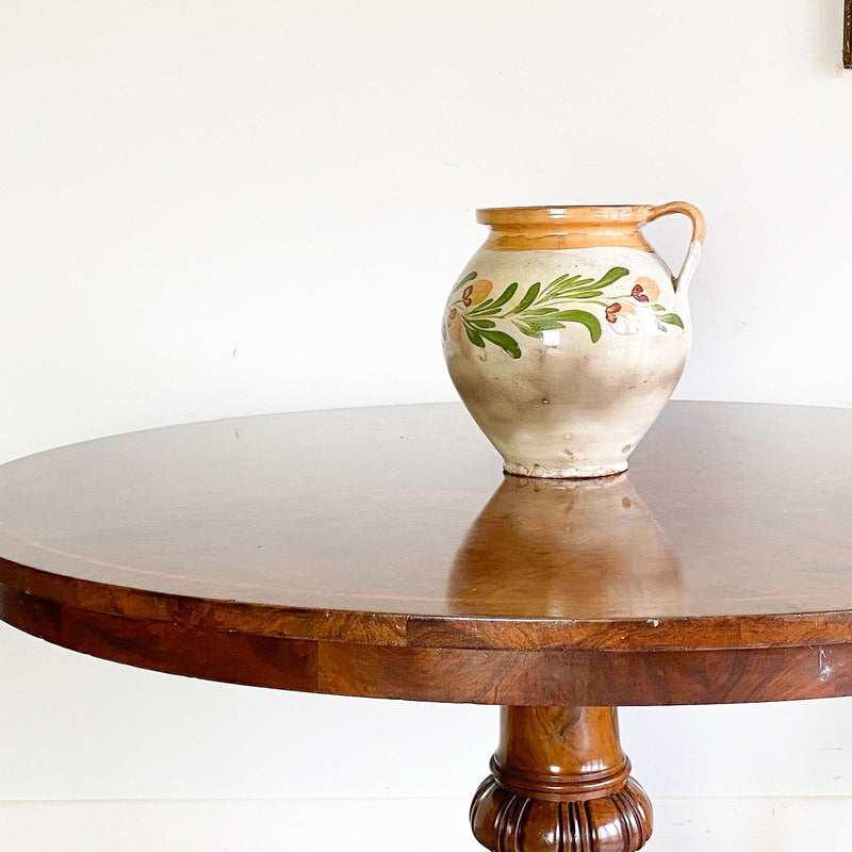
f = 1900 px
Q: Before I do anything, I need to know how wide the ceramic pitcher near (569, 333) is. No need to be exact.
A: ~0.2 meters
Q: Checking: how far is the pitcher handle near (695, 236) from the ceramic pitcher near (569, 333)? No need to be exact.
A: ~0.2 meters
